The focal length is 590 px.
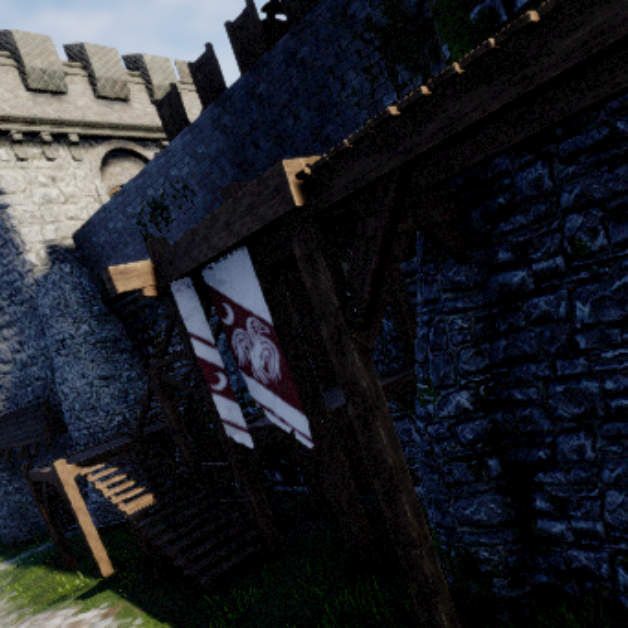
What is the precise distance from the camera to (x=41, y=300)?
21.8m

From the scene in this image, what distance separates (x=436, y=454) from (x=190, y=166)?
11.3m

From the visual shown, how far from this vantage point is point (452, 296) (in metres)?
7.38

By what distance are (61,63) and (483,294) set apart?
2110cm

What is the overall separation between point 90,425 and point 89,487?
2720mm

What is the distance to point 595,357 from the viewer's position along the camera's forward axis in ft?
20.0

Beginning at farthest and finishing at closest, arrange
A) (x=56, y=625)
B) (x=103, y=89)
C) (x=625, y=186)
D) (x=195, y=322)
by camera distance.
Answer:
(x=103, y=89)
(x=56, y=625)
(x=195, y=322)
(x=625, y=186)

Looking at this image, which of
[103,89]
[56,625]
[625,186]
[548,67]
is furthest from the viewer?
[103,89]

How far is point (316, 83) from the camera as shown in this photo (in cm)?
1238

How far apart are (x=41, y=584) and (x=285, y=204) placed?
52.1 feet

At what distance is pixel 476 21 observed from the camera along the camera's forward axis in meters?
7.27

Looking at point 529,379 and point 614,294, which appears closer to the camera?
point 614,294

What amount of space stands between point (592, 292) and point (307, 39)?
8451 mm

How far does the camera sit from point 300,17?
13.6 metres

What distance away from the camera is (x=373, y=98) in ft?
37.4

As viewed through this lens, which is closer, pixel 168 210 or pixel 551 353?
pixel 551 353

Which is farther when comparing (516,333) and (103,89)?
(103,89)

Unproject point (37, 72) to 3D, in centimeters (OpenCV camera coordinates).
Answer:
(-900, -782, 2278)

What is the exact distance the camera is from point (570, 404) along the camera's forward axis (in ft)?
20.7

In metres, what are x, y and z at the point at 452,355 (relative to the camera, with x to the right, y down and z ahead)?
(1.81, 0.55, 7.37)

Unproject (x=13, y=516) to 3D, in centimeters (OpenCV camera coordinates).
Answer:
(-1280, 899, 2646)

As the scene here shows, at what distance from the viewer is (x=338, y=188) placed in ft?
18.2

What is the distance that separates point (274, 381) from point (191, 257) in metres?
1.86
